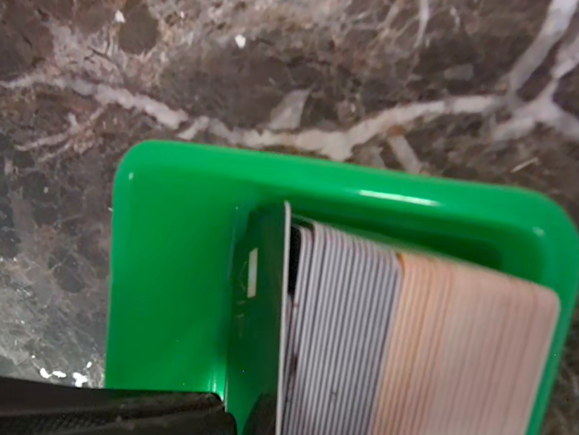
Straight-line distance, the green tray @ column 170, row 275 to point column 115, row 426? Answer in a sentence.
As the crow flies, the green tray @ column 170, row 275 to point column 115, row 426 is 4 cm.
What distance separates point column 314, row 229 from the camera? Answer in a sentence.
The estimated depth of point column 314, row 229 from the camera is 9 cm.
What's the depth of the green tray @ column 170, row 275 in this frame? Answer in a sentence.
In this image, the depth of the green tray @ column 170, row 275 is roughly 12 cm.
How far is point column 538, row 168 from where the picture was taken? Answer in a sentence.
From where the picture was taken, point column 538, row 168 is about 11 cm away.
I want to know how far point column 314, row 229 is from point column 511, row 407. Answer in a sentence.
Measured point to point, point column 314, row 229 and point column 511, row 407 are 4 cm apart.
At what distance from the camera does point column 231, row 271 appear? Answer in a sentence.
The distance between the lens and point column 231, row 271 is 14 cm.
